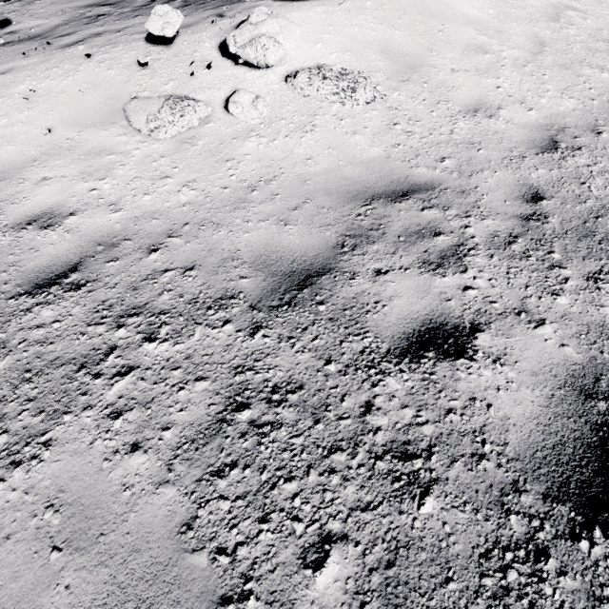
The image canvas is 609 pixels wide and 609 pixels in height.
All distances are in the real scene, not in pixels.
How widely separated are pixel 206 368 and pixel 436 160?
12.0 ft

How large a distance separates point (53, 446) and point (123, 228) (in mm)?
2192

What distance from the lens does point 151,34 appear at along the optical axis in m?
5.45

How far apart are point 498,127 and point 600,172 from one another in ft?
4.76

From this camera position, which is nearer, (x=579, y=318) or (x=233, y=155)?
(x=579, y=318)

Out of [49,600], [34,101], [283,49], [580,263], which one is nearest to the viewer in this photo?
[49,600]

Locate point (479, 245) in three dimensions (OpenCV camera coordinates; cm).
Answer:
(159, -54, 278)

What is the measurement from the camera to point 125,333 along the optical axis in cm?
228

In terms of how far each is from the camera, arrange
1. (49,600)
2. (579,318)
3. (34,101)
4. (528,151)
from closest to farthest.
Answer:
(49,600), (579,318), (528,151), (34,101)

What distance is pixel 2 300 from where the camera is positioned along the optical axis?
2602 millimetres

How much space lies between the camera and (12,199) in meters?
3.49

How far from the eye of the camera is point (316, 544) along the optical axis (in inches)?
57.1

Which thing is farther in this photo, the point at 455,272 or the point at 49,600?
the point at 455,272

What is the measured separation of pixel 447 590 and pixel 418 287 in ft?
5.96

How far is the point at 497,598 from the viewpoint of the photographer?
4.27ft

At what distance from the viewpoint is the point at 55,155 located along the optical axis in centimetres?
394

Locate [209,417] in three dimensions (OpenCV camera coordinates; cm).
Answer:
(-58, 69, 185)

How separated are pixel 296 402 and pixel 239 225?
1938mm

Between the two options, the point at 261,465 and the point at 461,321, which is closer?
the point at 261,465

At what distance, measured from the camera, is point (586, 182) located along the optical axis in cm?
337

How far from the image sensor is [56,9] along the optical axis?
745 centimetres

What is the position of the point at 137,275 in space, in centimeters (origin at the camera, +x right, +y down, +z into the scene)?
(-148, -26, 269)

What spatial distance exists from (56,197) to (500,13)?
7863 millimetres
